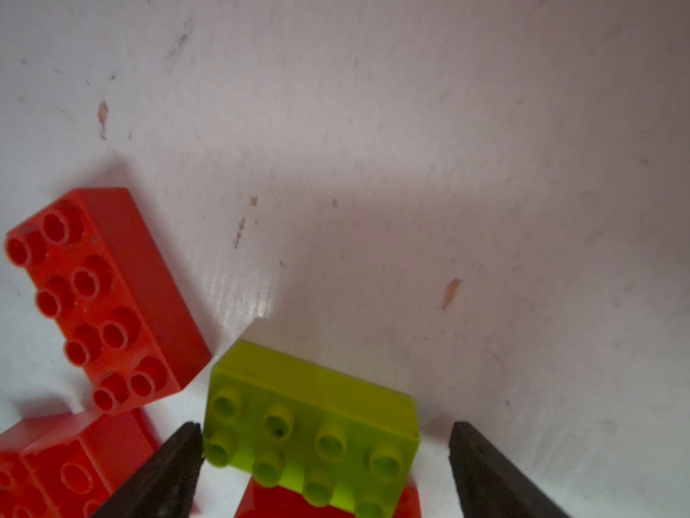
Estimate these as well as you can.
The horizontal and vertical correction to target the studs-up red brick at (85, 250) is 6.9 centimetres to the left and 5.2 centimetres up.
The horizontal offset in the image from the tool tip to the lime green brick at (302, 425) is 0.6 centimetres to the left.
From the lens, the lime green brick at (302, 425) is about 8.8 centimetres away.
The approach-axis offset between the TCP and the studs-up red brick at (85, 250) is 2.0 centimetres.
